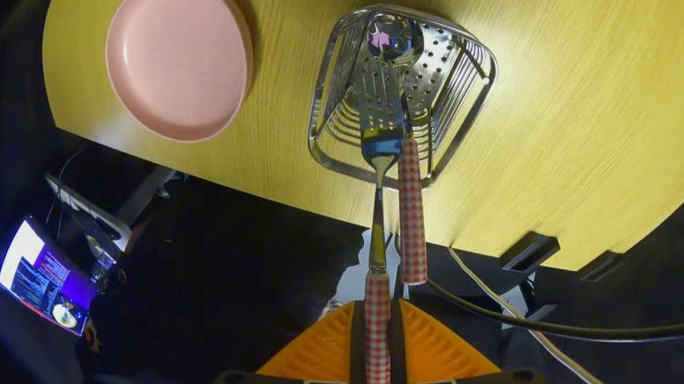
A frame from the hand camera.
Q1. Let me know the depth of the wooden table at (603, 85). (in millimetres)
A1. 148

Q2. What distance separates point (469, 151) from the camera (millimetres)?
A2. 240

Q3. Work out how far the spoon at (412, 209) is from the camera's viewpoint. (in millimetres)
A3. 138

Q4. Along the viewing direction, how far away is the dark mount at (528, 251) (millimetres)?
A4. 299

Q5. Which is at a greater distance from the camera, point (275, 181) or point (345, 358)?
A5. point (275, 181)

Q6. Relative to the camera, is point (576, 89) nearer than the pink plate at (178, 55)?
A6. Yep.

